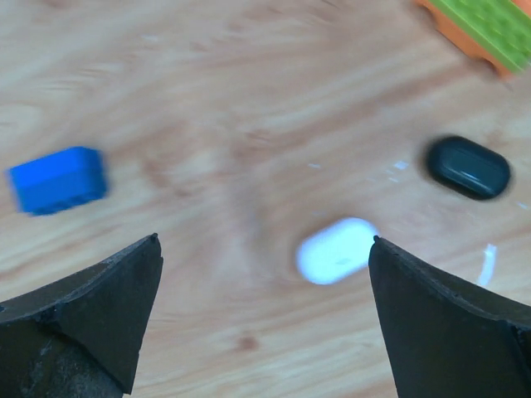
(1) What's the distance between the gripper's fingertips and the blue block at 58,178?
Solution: around 22.0 centimetres
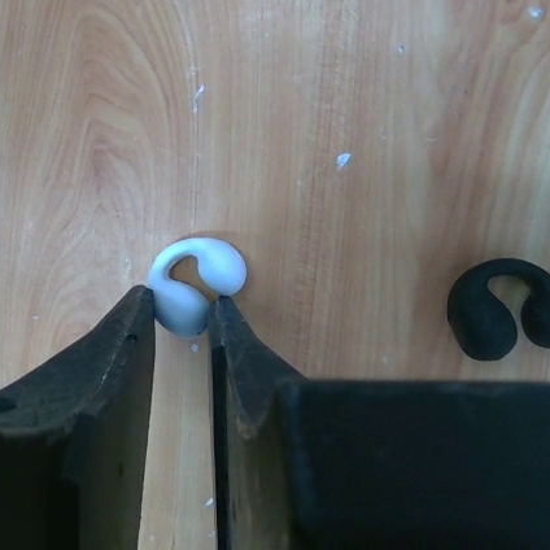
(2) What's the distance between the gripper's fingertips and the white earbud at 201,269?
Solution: around 1.1 centimetres
